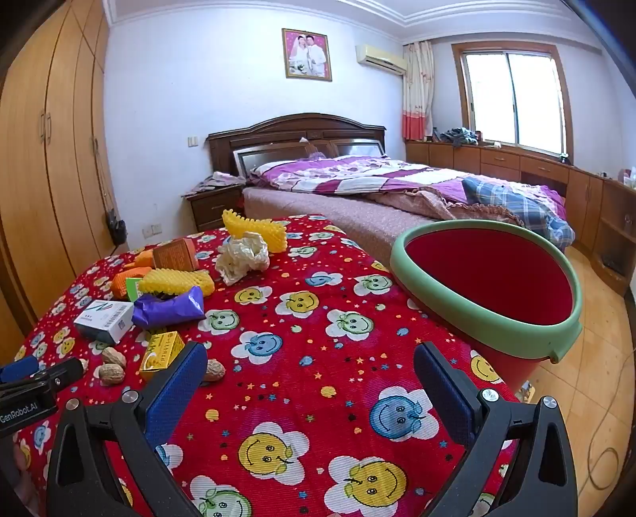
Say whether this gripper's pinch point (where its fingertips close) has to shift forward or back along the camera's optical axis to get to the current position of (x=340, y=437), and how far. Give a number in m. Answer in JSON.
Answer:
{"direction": "back", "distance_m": 0.023}

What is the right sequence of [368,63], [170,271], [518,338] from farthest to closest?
[368,63]
[170,271]
[518,338]

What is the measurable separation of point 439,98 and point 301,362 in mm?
3889

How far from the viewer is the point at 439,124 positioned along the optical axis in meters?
2.68

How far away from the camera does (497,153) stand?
193.8 centimetres

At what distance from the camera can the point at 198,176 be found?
6.043 ft

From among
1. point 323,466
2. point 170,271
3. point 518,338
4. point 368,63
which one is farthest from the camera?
point 368,63

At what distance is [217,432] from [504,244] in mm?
402

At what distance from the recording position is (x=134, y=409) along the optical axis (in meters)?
0.05

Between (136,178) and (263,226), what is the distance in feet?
6.64

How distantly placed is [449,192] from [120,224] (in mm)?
1900

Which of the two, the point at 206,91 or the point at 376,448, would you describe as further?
the point at 206,91

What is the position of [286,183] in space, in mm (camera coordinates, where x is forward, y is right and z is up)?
(1539, -171, 583)

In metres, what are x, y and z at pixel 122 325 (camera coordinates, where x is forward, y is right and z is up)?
(0.190, -0.194, -0.054)

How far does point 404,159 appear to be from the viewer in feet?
10.11

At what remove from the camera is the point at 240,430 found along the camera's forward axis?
0.11 m

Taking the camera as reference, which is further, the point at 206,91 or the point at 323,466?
the point at 206,91

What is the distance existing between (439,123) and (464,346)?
146.91 inches

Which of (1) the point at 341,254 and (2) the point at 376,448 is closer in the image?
(2) the point at 376,448

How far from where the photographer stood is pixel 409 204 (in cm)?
80.8

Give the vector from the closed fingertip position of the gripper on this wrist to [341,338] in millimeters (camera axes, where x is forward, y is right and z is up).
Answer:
(46, 20, -12)

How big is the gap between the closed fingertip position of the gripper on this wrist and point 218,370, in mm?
72

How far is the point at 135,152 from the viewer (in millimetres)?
1452

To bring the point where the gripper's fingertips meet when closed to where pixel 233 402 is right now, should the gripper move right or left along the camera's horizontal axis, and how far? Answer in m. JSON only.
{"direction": "left", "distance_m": 0.050}

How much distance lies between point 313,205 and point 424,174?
3.058ft

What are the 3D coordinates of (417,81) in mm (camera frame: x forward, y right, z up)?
(2430, 1456, 2660)

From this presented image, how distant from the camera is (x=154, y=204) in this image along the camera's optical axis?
1705 mm
